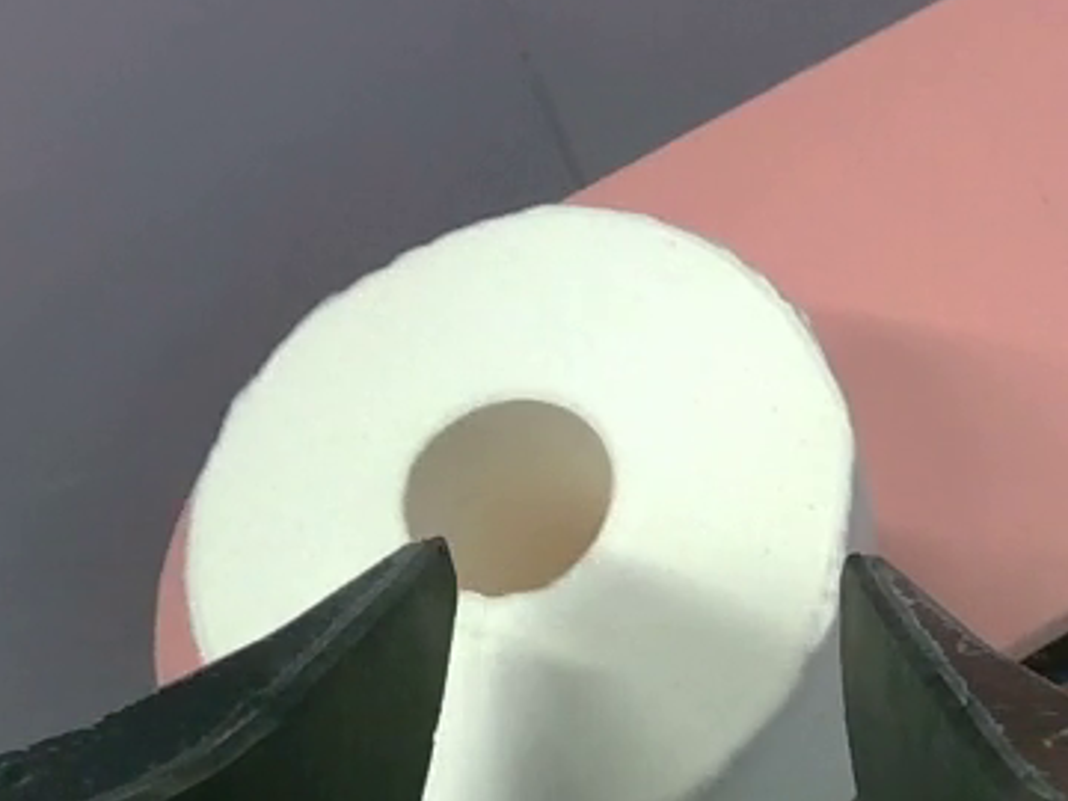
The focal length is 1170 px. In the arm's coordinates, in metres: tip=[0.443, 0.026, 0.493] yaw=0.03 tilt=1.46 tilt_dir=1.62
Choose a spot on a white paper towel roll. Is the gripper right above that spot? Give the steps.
White paper towel roll: pixel (571, 396)
Spot straight below the gripper: (673, 632)
Gap right in the picture ≈ -0.017 m
Gap up in the picture ≈ 0.042 m
Picture right, in the arm's axes = (cos(yaw), sin(yaw)) = (cos(0.03), sin(0.03)) = (1.000, 0.030)
Picture up, in the arm's axes = (-sin(yaw), cos(yaw)) = (-0.030, 1.000)
Move = gap right × picture right + gap up × picture up = -0.017 × (1.000, 0.030) + 0.042 × (-0.030, 1.000) = (-0.018, 0.041) m
Goal = tip + move = (0.443, 0.026) + (-0.018, 0.041) = (0.425, 0.067) m
Length of the move = √((-0.018)² + 0.041²) = 0.045 m
Lined up (within 0.02 m)? 0.045 ≥ 0.02, so no
